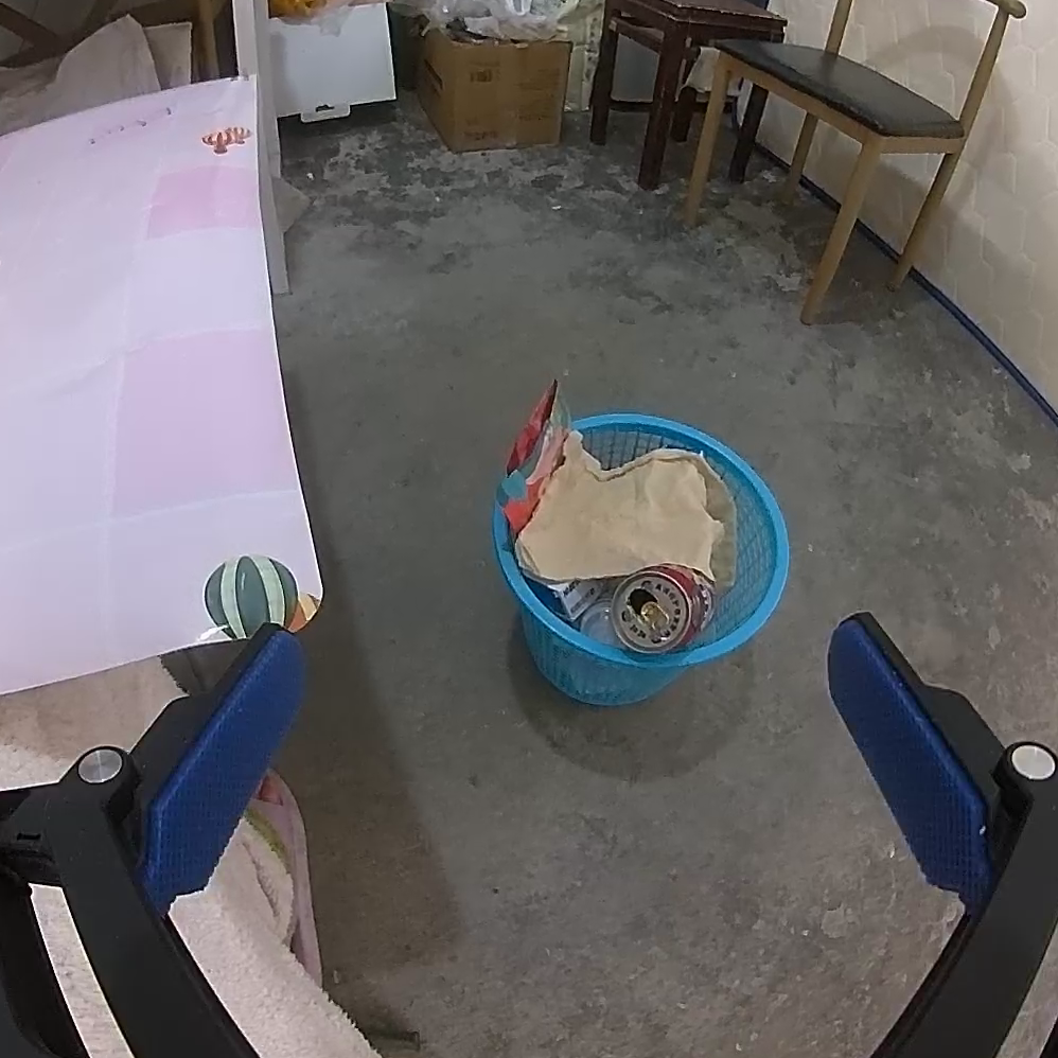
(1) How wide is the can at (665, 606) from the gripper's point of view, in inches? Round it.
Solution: 3 inches
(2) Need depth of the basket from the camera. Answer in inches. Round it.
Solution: 22 inches
